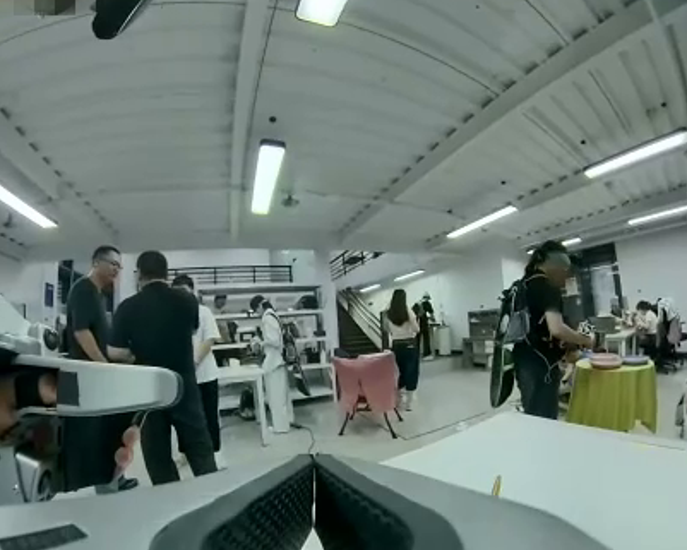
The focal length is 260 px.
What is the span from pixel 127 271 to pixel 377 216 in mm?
4634

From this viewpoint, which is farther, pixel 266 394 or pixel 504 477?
pixel 266 394

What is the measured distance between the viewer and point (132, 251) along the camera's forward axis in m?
3.707

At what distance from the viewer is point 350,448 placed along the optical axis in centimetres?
209.3

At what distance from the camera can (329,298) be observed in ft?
15.313

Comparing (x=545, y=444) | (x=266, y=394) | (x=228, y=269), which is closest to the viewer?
(x=545, y=444)

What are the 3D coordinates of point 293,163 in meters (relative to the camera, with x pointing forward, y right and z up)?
(2.860, -0.532, 1.262)

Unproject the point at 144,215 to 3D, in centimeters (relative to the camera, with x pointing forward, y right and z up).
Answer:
(319.0, -282.2, 99.6)

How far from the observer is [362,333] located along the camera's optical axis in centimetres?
493.7

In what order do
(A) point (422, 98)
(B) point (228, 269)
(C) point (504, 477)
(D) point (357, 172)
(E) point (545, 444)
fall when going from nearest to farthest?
1. (C) point (504, 477)
2. (E) point (545, 444)
3. (A) point (422, 98)
4. (D) point (357, 172)
5. (B) point (228, 269)

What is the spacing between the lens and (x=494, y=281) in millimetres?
5073

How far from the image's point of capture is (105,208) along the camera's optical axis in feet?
8.912

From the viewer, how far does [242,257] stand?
510.1 cm

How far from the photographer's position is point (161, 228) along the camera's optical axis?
3733mm

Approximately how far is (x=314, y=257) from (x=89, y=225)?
3687 mm

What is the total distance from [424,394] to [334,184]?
3.327 meters

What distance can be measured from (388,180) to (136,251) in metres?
4.179

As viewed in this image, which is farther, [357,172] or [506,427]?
[357,172]

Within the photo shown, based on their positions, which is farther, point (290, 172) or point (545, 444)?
point (290, 172)

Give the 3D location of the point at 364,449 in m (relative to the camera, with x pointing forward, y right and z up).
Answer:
(2.048, 0.224, -1.593)

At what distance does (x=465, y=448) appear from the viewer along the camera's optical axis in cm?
56.4

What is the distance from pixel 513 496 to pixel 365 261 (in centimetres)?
515.7

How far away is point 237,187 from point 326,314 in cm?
261.2
